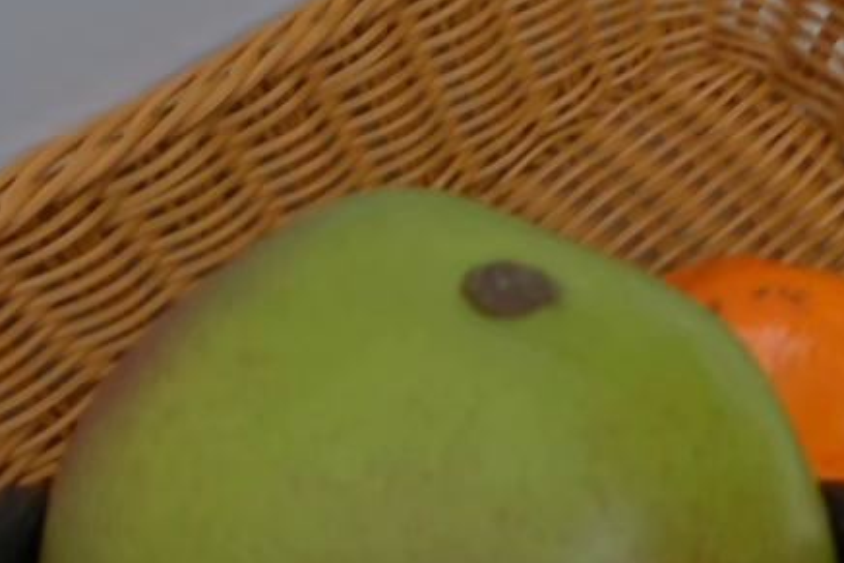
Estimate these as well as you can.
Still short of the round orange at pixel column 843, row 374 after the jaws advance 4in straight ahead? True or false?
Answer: False
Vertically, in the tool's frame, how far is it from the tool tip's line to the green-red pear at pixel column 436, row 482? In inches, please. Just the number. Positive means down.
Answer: -1.1
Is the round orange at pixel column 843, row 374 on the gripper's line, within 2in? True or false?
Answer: False
